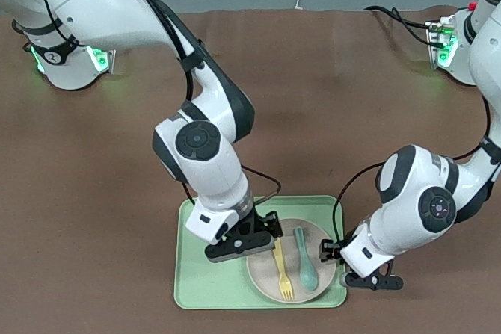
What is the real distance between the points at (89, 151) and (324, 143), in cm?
59.2
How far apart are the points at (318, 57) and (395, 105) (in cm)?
24.4
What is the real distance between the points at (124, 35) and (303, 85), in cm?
65.9
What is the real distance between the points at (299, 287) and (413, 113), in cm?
54.7
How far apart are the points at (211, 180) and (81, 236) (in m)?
0.55
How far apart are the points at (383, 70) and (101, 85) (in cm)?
75.1
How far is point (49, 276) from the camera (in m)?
1.13
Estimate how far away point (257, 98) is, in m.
1.28
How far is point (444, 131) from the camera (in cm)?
124.0
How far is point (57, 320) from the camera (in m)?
1.09
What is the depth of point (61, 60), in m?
1.22
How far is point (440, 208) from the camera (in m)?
0.75
